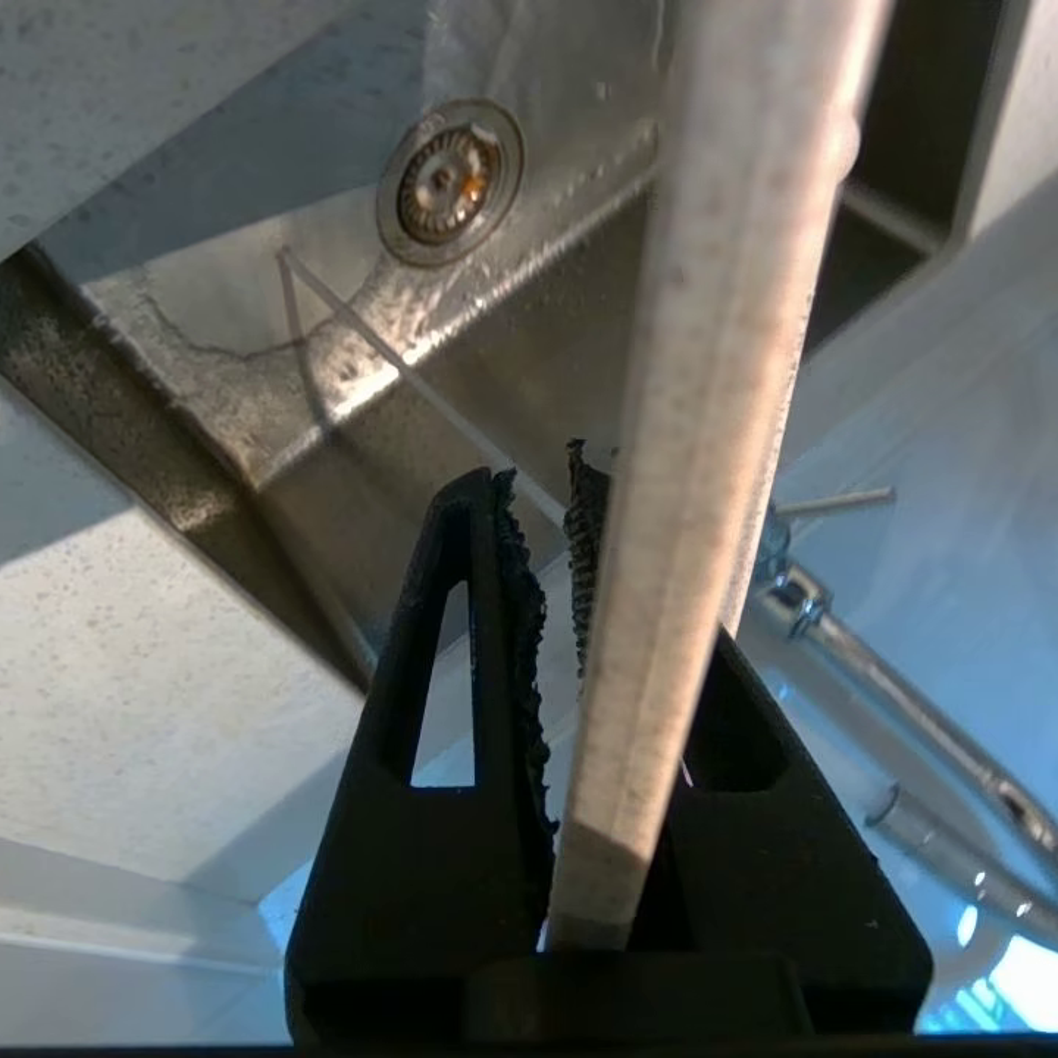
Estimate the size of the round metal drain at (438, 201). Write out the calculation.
Real size ≈ 11.3 cm
Opposite edges: (403, 259), (496, 108)
Size in the image = √((496 - 403)² + (259 - 108)²) = 177 px
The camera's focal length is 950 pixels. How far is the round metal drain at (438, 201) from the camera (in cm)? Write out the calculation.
Distance from the camera = focal length · real size / size in the image = 950 · 11.3 / 177 = 60.6 cm
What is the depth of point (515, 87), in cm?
60.4
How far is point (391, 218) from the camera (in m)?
0.617
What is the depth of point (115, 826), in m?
0.487
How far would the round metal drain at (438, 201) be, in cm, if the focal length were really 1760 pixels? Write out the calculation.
Distance from the camera = focal length · real size / size in the image = 1760 · 11.3 / 177 = 112.4 cm
